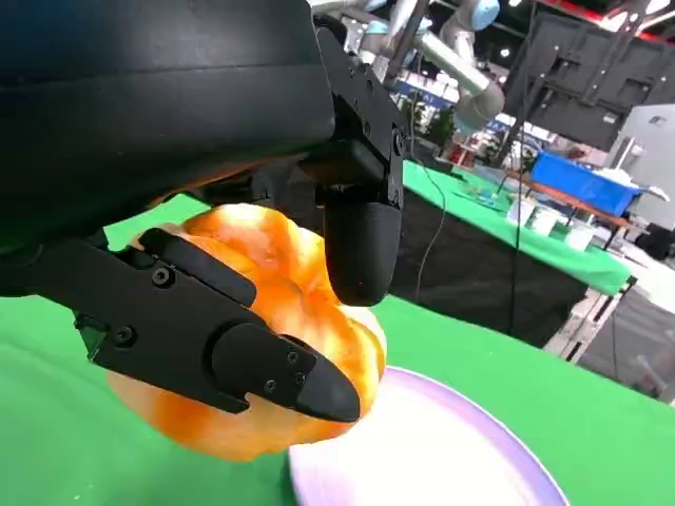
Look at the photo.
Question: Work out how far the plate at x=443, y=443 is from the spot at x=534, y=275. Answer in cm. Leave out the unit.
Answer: 75.0

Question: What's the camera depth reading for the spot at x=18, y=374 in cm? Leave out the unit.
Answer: 23.9

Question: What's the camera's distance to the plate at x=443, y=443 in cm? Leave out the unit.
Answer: 31.6

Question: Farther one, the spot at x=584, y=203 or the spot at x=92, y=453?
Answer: spot at x=584, y=203

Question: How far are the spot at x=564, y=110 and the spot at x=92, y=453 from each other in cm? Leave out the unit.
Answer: 255.7

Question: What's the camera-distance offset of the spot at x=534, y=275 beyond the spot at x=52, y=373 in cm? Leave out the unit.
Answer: 71.5

